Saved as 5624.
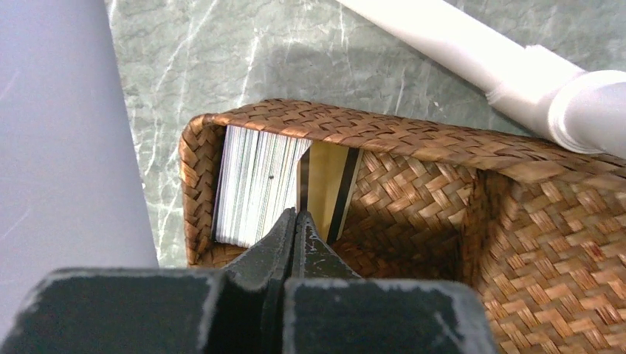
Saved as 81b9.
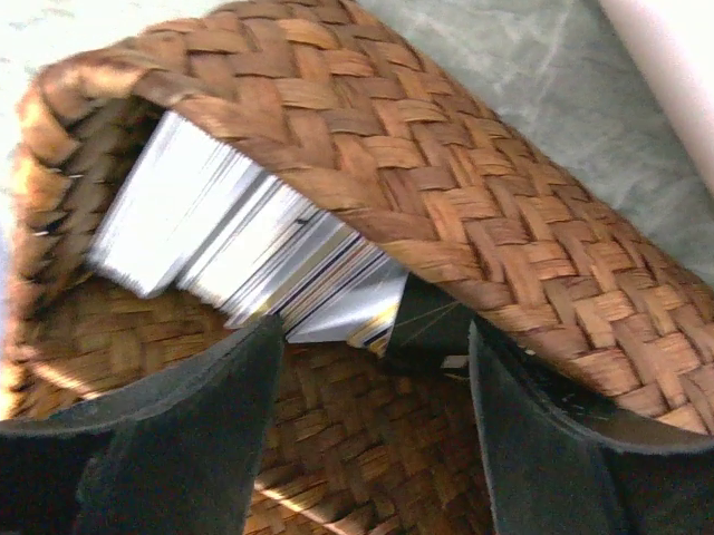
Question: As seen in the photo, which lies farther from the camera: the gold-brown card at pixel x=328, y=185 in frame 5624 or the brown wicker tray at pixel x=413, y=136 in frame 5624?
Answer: The gold-brown card

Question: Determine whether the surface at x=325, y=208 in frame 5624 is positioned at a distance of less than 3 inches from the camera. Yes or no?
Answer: No

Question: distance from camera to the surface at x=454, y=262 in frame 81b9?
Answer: 3.2 inches

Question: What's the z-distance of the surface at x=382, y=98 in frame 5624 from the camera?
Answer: 7.9 inches

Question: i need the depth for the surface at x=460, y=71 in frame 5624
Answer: 6.6 inches

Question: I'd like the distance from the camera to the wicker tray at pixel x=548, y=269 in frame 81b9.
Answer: 3.8 inches

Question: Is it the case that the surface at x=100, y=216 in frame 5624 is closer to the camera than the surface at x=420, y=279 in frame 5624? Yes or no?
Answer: No

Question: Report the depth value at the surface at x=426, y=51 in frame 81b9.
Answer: 5.1 inches

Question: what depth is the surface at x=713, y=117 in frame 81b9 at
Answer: 3.8 inches

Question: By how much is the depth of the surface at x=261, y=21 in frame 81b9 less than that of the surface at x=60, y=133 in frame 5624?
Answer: 5.4 inches

